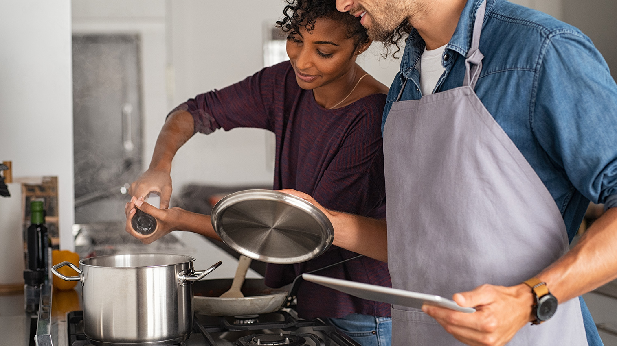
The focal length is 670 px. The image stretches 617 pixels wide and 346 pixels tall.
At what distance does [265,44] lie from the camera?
15.3 ft

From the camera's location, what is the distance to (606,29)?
404 cm

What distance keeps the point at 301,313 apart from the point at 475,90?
71 centimetres

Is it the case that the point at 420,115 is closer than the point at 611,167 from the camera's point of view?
No

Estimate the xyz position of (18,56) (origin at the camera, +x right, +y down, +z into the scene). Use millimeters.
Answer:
(-904, -363, 2041)

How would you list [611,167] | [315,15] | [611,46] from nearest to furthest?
[611,167] < [315,15] < [611,46]

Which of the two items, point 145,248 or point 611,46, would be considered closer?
point 145,248

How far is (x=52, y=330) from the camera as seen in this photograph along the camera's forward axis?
1325 mm

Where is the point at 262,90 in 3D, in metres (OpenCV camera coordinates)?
(-0.12, -0.22, 1.77)

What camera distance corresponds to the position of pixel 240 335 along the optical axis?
1.37 m

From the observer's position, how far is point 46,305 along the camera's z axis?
148 cm

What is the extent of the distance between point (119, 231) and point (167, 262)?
1509mm

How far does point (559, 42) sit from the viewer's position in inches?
39.4

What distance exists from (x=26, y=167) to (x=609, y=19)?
11.3ft

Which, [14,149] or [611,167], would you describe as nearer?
[611,167]

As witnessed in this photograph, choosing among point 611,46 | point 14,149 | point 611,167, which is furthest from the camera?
point 611,46

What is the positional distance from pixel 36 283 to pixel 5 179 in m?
0.45

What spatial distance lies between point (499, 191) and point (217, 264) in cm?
53

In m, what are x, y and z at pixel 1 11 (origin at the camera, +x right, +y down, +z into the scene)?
(-0.95, -0.50, 2.02)

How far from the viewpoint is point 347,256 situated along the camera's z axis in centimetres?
157

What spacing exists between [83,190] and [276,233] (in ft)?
6.83

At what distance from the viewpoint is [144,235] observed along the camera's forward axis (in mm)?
1524

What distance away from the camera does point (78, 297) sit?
168 cm
